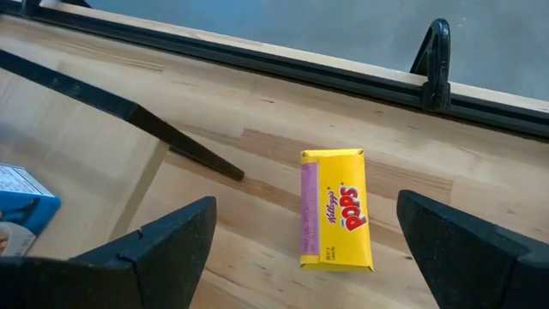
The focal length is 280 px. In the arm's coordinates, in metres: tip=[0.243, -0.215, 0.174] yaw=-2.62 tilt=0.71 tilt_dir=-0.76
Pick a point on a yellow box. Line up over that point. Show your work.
Yellow box: at (334, 210)
Going straight down, the gripper lands at: (321, 216)
Offset right in the image ≈ 0.007 m
Offset up in the image ≈ 0.004 m
Image right, in the arm's axes = (cos(yaw), sin(yaw)) = (cos(-2.62), sin(-2.62)) = (-0.867, -0.498)
Image up, in the arm's axes = (-sin(yaw), cos(yaw)) = (0.498, -0.867)
Move = offset right × image right + offset up × image up = 0.007 × (-0.867, -0.498) + 0.004 × (0.498, -0.867) = (-0.004, -0.007) m
New position = tip + move = (0.243, -0.215) + (-0.004, -0.007) = (0.239, -0.222) m
Length of the move = √((-0.004)² + (-0.007)²) = 0.008 m
Lined up before moving (within 0.02 m)? 0.008 < 0.02, so yes
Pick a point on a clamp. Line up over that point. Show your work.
Clamp: at (437, 59)
Going straight down, the gripper lands at: (321, 216)
Offset right in the image ≈ 0.109 m
Offset up in the image ≈ 0.155 m
Image right, in the arm's axes = (cos(yaw), sin(yaw)) = (cos(-2.62), sin(-2.62)) = (-0.867, -0.498)
Image up, in the arm's axes = (-sin(yaw), cos(yaw)) = (0.498, -0.867)
Move = offset right × image right + offset up × image up = 0.109 × (-0.867, -0.498) + 0.155 × (0.498, -0.867) = (-0.017, -0.189) m
New position = tip + move = (0.243, -0.215) + (-0.017, -0.189) = (0.226, -0.404) m
Length of the move = √((-0.017)² + (-0.189)²) = 0.190 m
Lined up before moving (within 0.02 m)? 0.190 ≥ 0.02, so no
